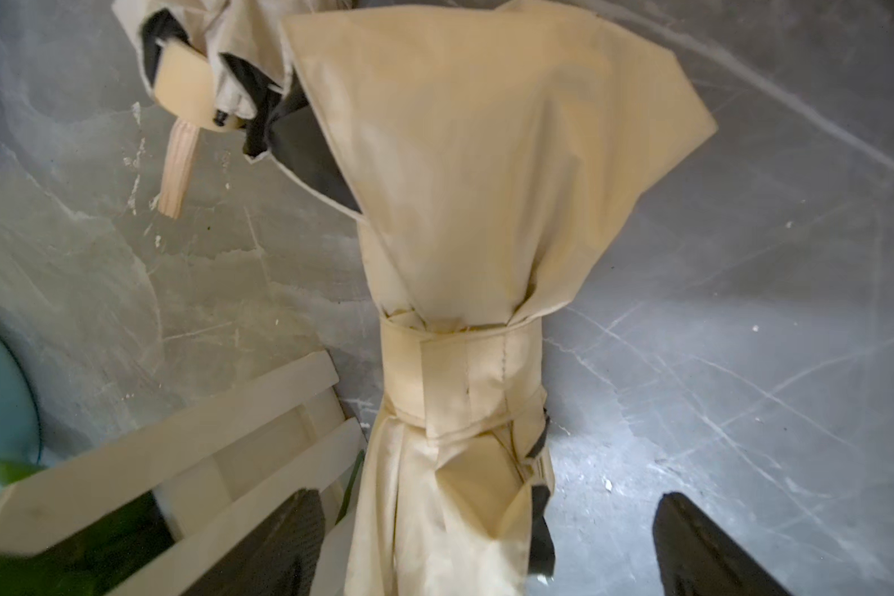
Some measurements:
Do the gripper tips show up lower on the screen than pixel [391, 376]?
Yes.
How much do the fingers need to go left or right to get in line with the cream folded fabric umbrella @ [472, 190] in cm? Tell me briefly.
About 0.3 centimetres left, I think.
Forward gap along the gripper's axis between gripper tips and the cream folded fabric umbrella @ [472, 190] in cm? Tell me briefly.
About 3.6 centimetres along the axis.
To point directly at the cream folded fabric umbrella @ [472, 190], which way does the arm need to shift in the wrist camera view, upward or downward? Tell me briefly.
In the picture, up.
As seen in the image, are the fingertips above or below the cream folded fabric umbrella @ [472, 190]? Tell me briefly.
The fingertips appear below the cream folded fabric umbrella @ [472, 190] in the image.
